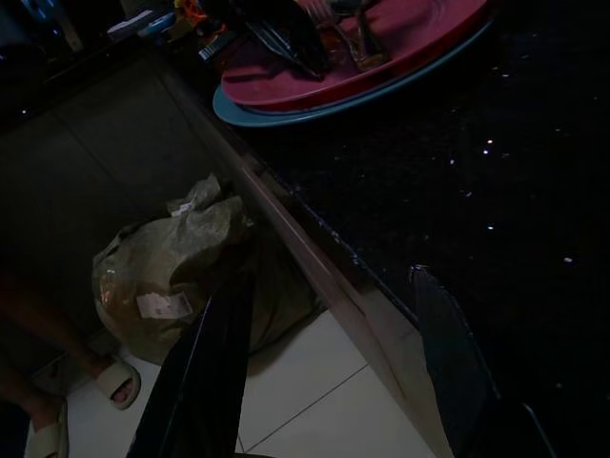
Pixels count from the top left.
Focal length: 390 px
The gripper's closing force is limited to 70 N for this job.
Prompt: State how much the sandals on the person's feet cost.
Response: I can't tell the price of the sandals from the photo.

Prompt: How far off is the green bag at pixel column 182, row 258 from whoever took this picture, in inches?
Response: 34.6 in

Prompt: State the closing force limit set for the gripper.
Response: The gripper's closing force limit is 70 N.

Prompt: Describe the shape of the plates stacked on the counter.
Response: The plates are round.

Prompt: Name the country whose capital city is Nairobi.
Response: Kenya

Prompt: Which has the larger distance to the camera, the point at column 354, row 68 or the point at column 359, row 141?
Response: The point at column 354, row 68

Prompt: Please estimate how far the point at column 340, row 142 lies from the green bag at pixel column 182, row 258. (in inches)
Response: 29.1 in

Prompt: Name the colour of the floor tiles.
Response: White

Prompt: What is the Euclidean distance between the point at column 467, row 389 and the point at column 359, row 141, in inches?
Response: 6.2 in

